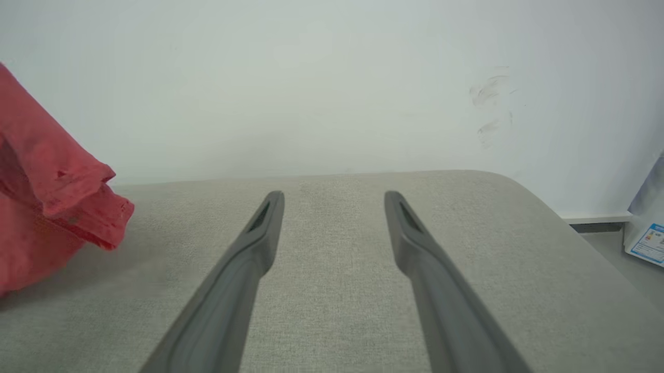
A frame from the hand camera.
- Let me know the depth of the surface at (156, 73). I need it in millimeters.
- About 591 millimeters.
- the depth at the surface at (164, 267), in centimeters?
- About 30.6 centimeters.
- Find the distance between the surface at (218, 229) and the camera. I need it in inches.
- About 14.3 inches.
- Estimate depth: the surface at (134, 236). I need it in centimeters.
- About 36.0 centimeters.
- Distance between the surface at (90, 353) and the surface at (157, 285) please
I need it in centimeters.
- About 8.1 centimeters.
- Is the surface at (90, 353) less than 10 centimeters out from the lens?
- No.
